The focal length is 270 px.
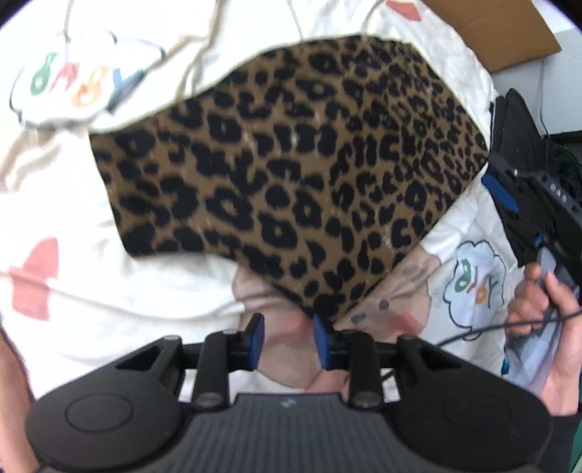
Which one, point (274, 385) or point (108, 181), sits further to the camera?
point (274, 385)

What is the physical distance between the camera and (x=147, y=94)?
0.517 ft

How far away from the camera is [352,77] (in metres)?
0.191

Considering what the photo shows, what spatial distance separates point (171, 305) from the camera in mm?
179

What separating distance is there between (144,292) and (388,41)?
0.336 metres

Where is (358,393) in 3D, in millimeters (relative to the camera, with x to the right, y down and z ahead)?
(18, 35, 61)

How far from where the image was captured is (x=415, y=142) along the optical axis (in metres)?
0.232

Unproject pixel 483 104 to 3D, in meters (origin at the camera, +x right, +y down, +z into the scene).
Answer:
(0.339, -0.266, 0.319)

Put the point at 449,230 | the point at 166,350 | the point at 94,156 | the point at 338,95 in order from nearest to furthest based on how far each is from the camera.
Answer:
1. the point at 166,350
2. the point at 94,156
3. the point at 338,95
4. the point at 449,230

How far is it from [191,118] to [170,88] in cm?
3.6

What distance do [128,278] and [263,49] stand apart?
22.5 centimetres

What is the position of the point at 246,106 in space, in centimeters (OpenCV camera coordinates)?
(-3.2, -11.3, 17.7)

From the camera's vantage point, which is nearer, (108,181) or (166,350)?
(166,350)

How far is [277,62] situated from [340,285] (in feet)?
0.622

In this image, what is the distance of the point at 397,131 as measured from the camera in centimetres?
22.0

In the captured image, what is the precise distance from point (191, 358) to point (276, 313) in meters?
0.116

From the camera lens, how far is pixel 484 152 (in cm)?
25.5

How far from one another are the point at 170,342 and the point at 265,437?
59 millimetres

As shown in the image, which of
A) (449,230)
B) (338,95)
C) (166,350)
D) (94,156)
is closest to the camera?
(166,350)

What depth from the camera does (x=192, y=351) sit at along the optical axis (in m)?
0.094

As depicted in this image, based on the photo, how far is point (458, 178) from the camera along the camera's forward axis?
249 millimetres

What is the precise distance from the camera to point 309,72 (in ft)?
0.594

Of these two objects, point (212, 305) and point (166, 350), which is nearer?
point (166, 350)
